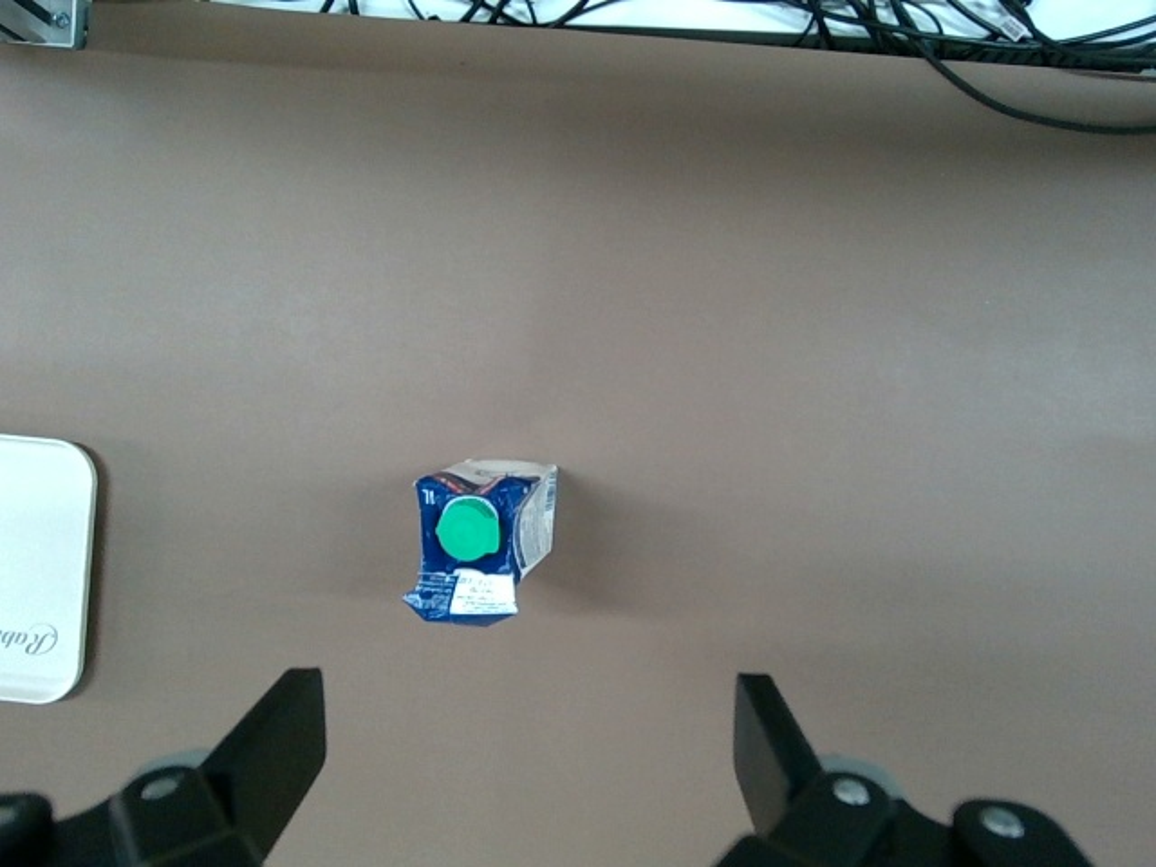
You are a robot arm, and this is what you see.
Would you mind estimating how wide the green cap at pixel (466, 531) is? In centimeters, please.
around 3.4 cm
